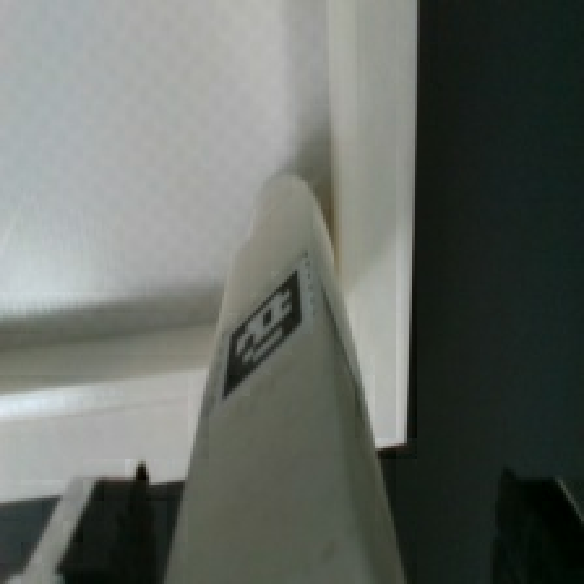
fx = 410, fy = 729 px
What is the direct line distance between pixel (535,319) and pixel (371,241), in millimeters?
95 millimeters
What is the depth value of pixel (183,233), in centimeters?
17.4 centimeters
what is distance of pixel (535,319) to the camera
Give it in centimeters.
19.3 centimeters
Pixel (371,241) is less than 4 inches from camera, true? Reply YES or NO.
NO
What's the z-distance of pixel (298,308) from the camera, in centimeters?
9.2 centimeters
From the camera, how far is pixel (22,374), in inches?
6.5 inches
